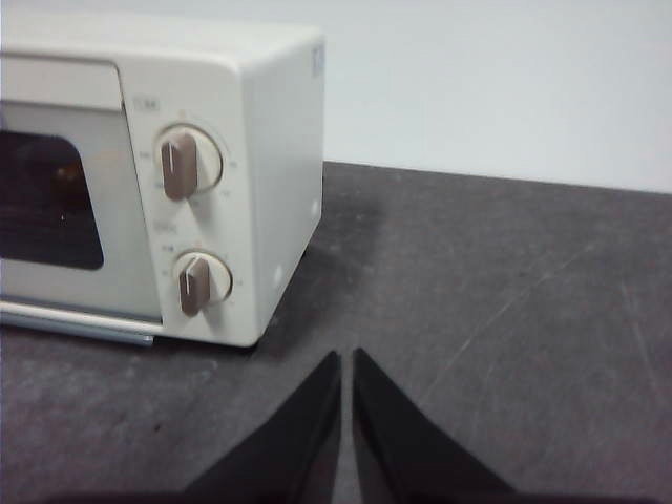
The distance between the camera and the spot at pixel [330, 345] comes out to 356 mm.
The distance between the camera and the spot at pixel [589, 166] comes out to 692 mm.
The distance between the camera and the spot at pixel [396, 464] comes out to 71 mm.
